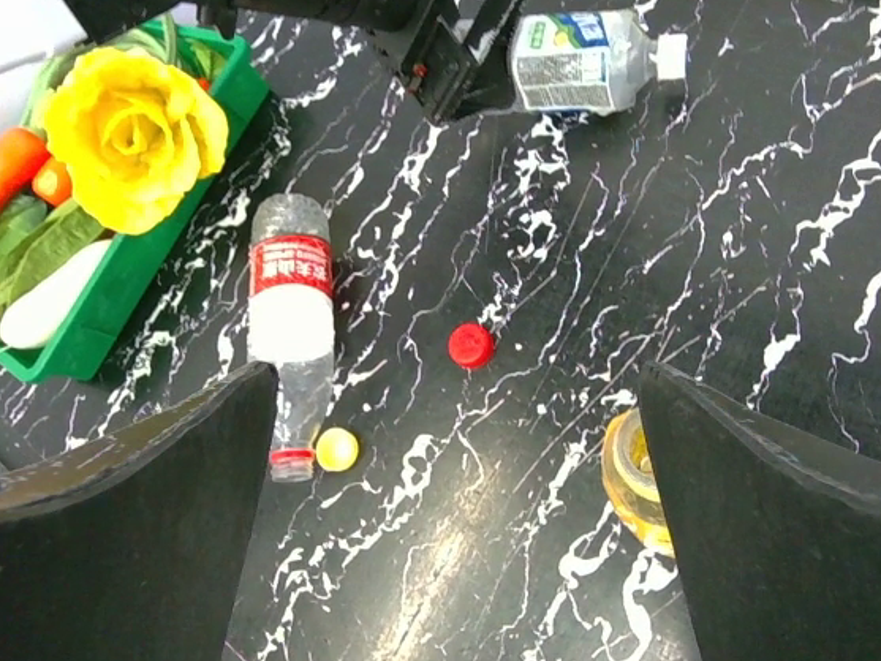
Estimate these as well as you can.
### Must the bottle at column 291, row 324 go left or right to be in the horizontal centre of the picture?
Right.

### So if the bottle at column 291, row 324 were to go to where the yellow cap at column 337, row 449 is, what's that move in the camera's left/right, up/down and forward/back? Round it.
Right: 4 cm; down: 9 cm; back: 1 cm.

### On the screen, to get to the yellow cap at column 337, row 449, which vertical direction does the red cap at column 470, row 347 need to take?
Down.

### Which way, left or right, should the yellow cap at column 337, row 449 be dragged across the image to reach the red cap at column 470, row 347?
Right.

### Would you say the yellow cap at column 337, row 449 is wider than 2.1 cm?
Yes.

